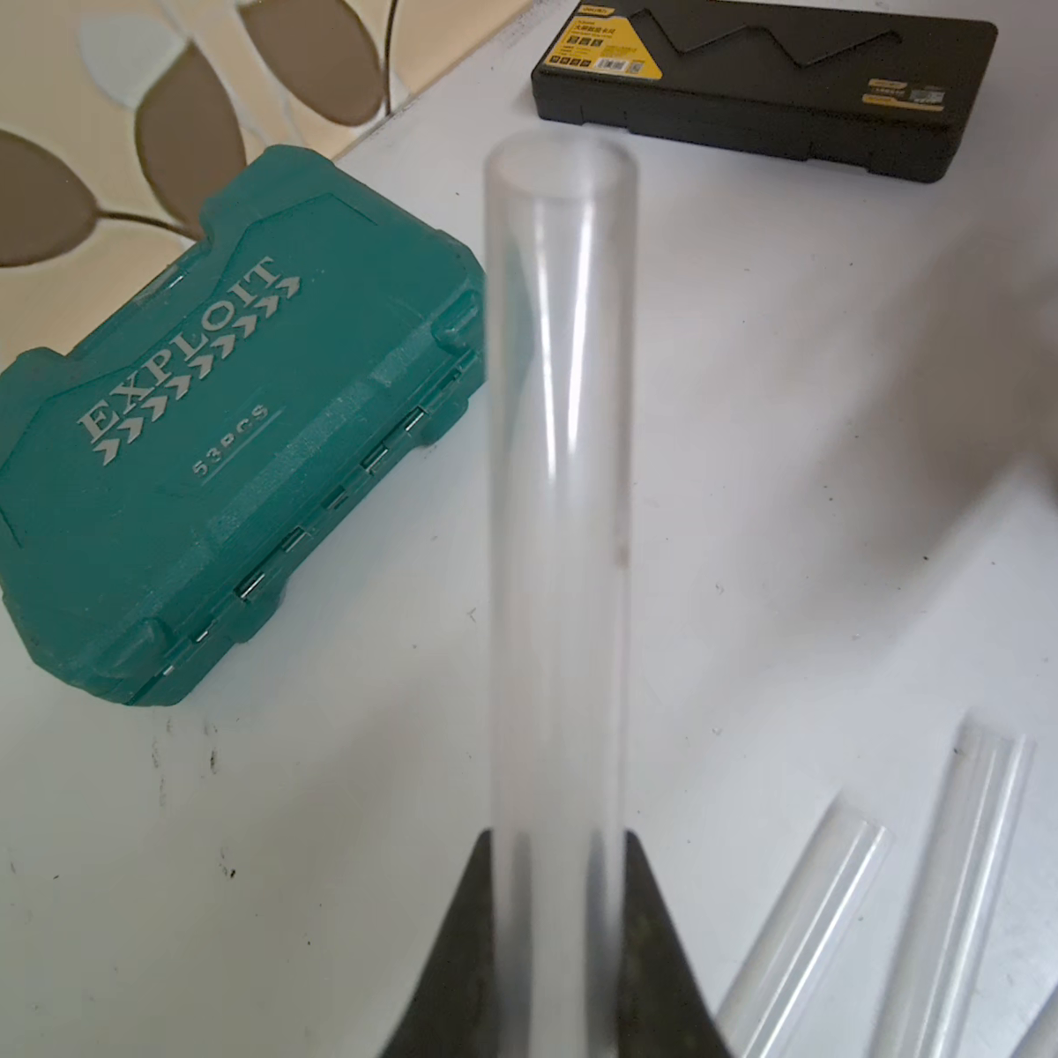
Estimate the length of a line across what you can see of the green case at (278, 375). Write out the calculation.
Physical span ≈ 23.4 cm
Edges: (7, 606), (445, 234)
Span in the image = √((445 - 7)² + (606 - 234)²) = 575 px
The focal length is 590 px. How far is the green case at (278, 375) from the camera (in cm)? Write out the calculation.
Depth = focal length · physical span / span in the image = 590 · 23.4 / 575 = 24.0 cm
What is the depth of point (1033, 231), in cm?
28.3
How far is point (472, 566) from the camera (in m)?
0.27
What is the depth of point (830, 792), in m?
0.21
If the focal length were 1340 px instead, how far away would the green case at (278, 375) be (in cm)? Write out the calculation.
Depth = focal length · physical span / span in the image = 1340 · 23.4 / 575 = 54.5 cm
